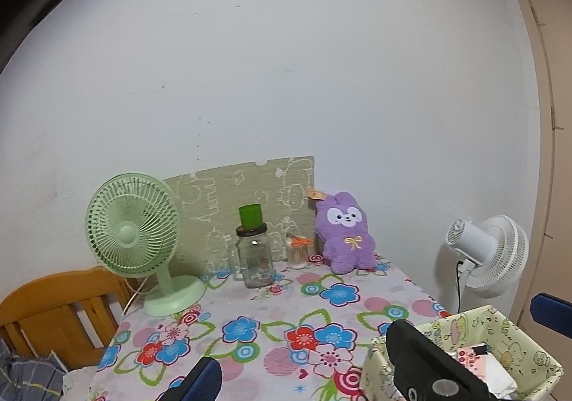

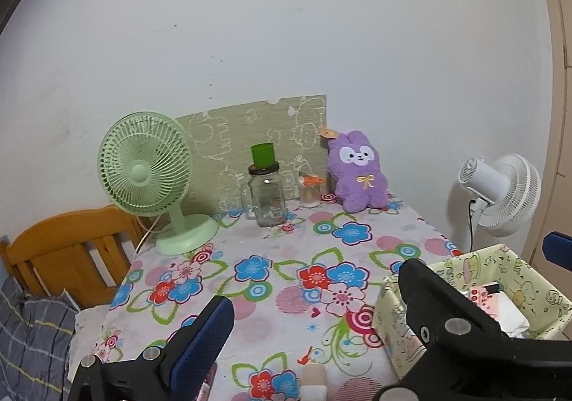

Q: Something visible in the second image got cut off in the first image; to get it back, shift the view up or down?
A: down
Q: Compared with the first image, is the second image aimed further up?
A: no
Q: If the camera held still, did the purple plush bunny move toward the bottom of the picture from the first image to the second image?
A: no
